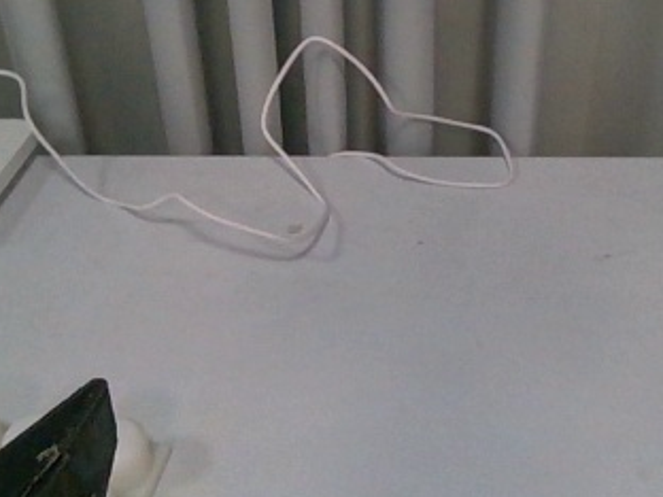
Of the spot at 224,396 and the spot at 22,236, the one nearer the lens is the spot at 224,396.
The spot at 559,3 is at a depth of 0.563m.
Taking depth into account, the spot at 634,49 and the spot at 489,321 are 0.280m apart.
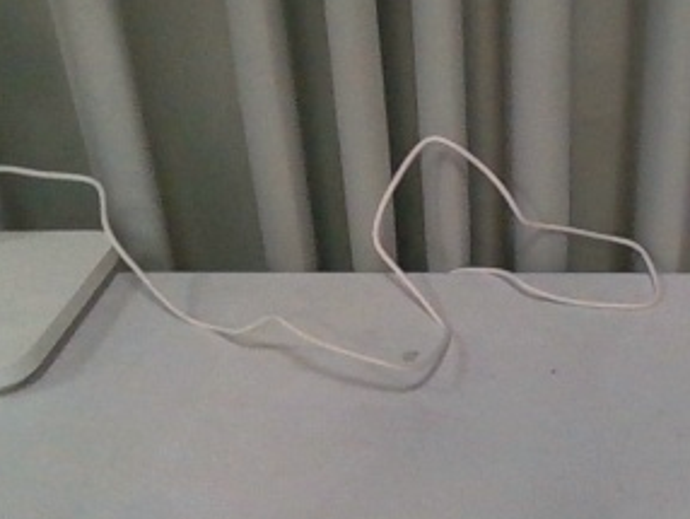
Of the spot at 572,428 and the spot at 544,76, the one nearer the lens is the spot at 572,428.
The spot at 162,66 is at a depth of 0.631m.
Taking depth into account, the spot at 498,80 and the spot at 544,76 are 0.036m apart.
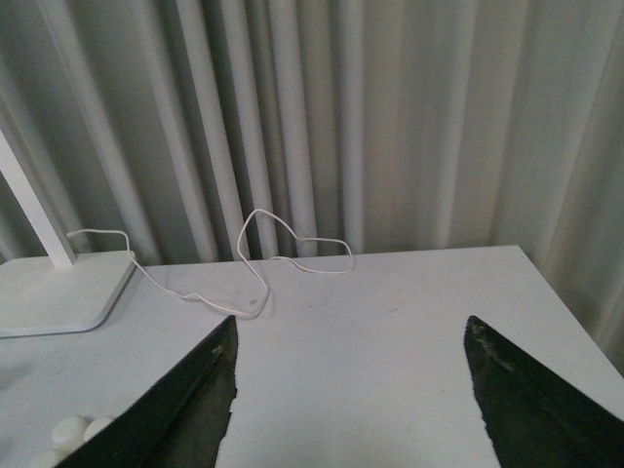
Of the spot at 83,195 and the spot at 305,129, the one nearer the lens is the spot at 305,129.
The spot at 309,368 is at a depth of 0.419m.
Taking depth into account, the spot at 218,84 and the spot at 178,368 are 0.491m apart.
